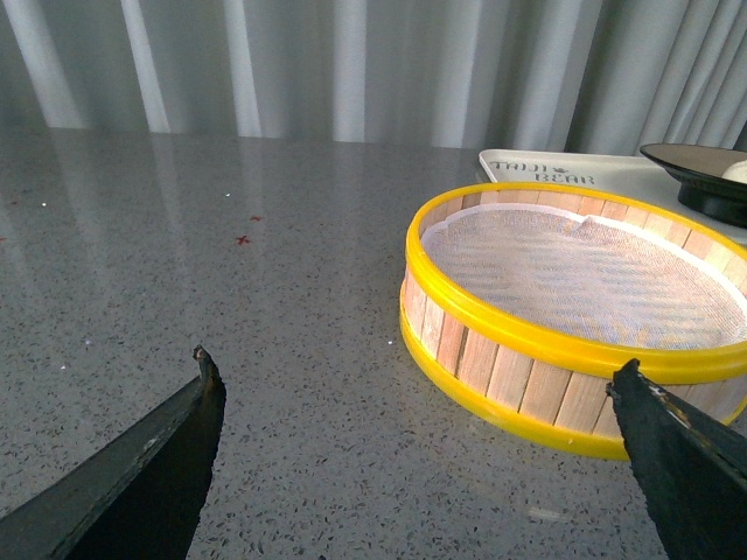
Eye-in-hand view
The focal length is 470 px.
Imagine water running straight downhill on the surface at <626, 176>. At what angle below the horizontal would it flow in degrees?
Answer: 4°
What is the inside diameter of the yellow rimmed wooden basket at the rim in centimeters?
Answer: 21.5 cm
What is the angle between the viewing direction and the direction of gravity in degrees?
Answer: 60°
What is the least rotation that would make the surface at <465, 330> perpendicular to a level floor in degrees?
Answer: 7°
